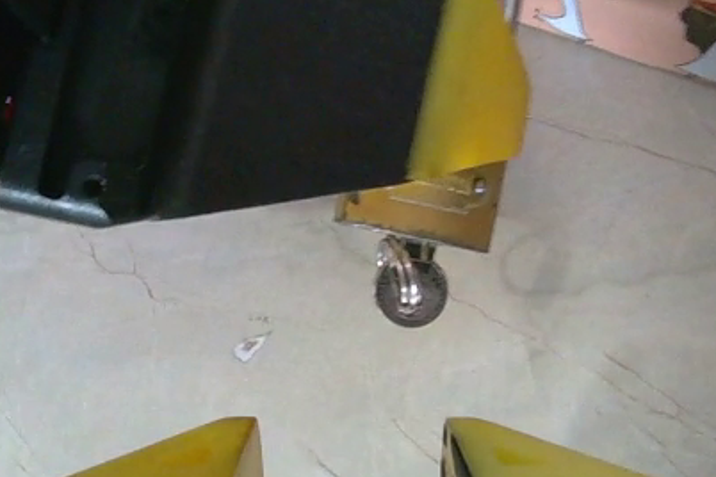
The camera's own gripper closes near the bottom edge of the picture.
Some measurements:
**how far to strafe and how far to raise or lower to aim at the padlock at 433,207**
Right 1.5 centimetres, up 1.4 centimetres.

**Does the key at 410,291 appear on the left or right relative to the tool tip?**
Right.

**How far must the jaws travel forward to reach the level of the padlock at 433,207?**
4.5 centimetres.

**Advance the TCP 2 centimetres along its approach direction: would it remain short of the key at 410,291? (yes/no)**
Yes.

